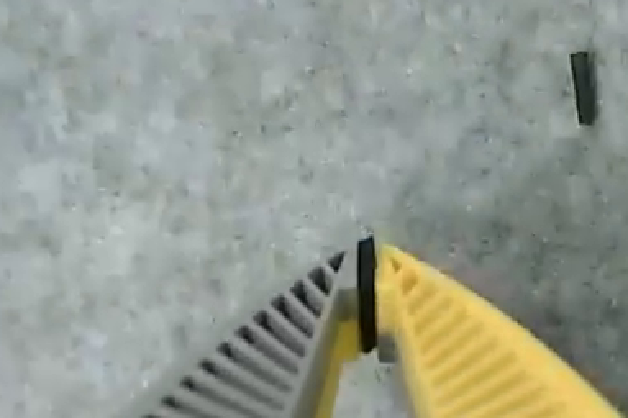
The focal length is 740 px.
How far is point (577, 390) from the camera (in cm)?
9.3
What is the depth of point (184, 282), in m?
0.139
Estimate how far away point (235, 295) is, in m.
0.138
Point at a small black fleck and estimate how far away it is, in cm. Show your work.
Pixel: (584, 87)
Opposite edges: (581, 51), (587, 124)
Size in the image = sqrt((587 - 581)^2 + (124 - 51)^2) = 73 px
True size ≈ 1.3 cm
Depth = focal length * true size / size in the image = 740 * 1.3 / 73 = 13.2 cm
